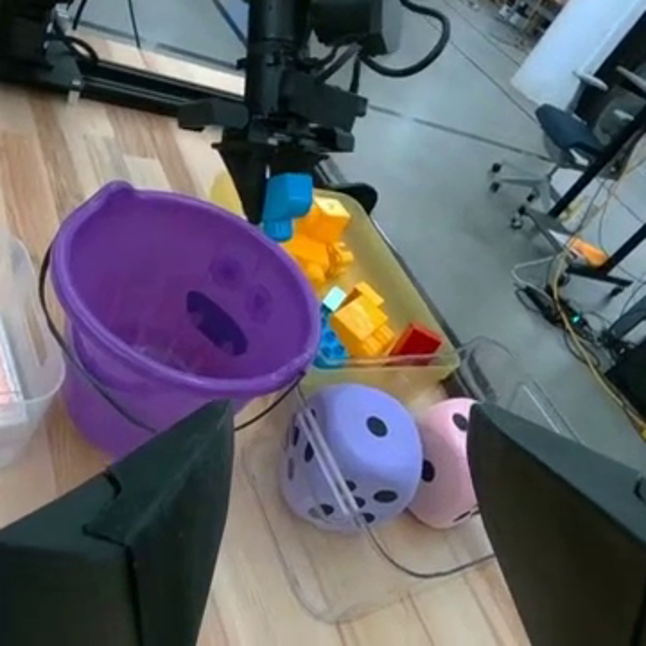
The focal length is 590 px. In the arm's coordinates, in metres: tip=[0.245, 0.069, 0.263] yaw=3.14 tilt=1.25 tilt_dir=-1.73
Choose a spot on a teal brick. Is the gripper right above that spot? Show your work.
Teal brick: pixel (288, 194)
Where the gripper would land: below the image
Error right in the image ≈ 0.057 m
Error up in the image ≈ 0.409 m
Image right, in the arm's axes = (cos(yaw), sin(yaw)) = (cos(3.14), sin(3.14)) = (-1.000, 0.002)
Image up, in the arm's axes = (-sin(yaw), cos(yaw)) = (-0.002, -1.000)
Move = error right * image right + error up * image up = 0.057 * (-1.000, 0.002) + 0.409 * (-0.002, -1.000) = (-0.058, -0.409) m
Goal = tip + move = (0.245, 0.069) + (-0.058, -0.409) = (0.187, -0.340) m
Distance to move = sqrt((-0.058)^2 + (-0.409)^2) = 0.413 m
Lined up (within 0.02 m)? 0.413 >= 0.02, so no
